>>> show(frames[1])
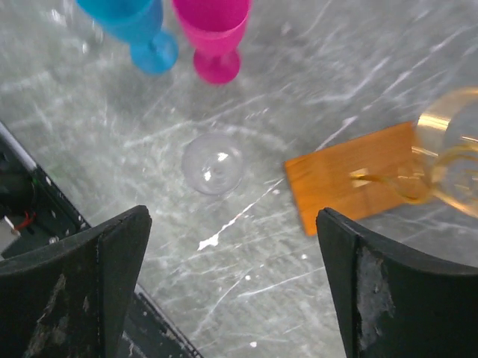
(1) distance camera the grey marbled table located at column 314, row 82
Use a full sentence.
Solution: Along the camera's viewing axis, the grey marbled table located at column 314, row 82 is 0.468m out.
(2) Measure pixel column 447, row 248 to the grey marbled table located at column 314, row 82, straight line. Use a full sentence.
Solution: A string stretched from pixel column 447, row 248 to the grey marbled table located at column 314, row 82 would measure 0.350m.
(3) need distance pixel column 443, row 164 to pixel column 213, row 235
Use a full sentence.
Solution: A straight line from pixel column 443, row 164 to pixel column 213, row 235 would be 0.317m long.
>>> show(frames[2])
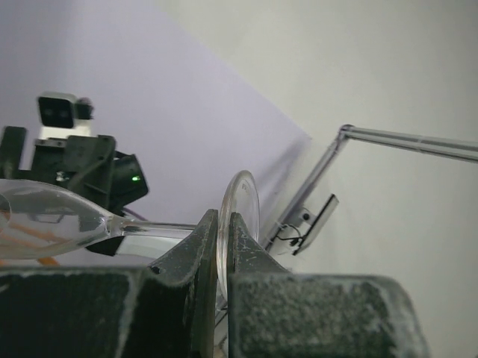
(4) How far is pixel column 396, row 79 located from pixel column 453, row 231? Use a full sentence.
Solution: The distance separating pixel column 396, row 79 and pixel column 453, row 231 is roughly 0.761m.
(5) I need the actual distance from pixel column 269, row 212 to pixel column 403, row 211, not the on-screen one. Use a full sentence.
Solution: A string stretched from pixel column 269, row 212 to pixel column 403, row 211 would measure 0.601m.
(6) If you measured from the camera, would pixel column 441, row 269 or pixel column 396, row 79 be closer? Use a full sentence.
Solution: From the camera's viewpoint, the closer of pixel column 441, row 269 and pixel column 396, row 79 is pixel column 396, row 79.
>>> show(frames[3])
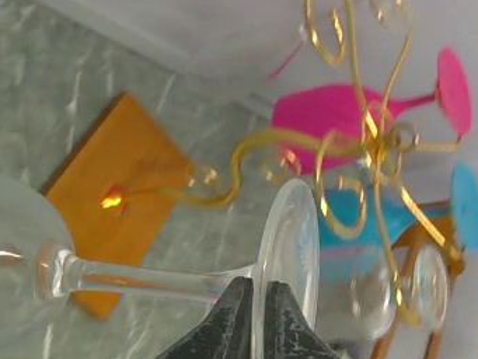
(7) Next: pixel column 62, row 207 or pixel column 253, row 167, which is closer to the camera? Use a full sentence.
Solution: Out of pixel column 62, row 207 and pixel column 253, row 167, closest to the camera is pixel column 62, row 207.
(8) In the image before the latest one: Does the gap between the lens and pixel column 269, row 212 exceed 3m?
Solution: No
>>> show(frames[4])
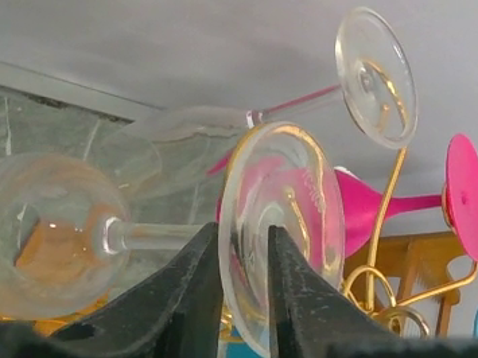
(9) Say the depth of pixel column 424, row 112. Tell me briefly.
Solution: Pixel column 424, row 112 appears at a camera distance of 0.605m.
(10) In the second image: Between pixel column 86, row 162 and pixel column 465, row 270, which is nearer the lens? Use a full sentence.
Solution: Measured from the camera, the closer of pixel column 465, row 270 and pixel column 86, row 162 is pixel column 86, row 162.
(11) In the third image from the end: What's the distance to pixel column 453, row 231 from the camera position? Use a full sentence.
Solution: From where the picture was taken, pixel column 453, row 231 is about 1.298m away.
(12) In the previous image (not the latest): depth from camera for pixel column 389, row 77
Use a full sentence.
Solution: By my estimate, pixel column 389, row 77 is 0.743m from the camera.
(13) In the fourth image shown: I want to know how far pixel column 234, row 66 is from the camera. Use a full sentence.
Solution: The range from the camera to pixel column 234, row 66 is 0.491m.
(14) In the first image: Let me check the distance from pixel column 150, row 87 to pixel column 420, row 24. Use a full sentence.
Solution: The distance separating pixel column 150, row 87 and pixel column 420, row 24 is roughly 0.451m.
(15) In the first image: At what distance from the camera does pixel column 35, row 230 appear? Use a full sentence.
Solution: From where the picture was taken, pixel column 35, row 230 is about 0.440m away.
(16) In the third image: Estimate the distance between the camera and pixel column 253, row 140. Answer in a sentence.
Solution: The distance from the camera to pixel column 253, row 140 comes out to 0.430m.
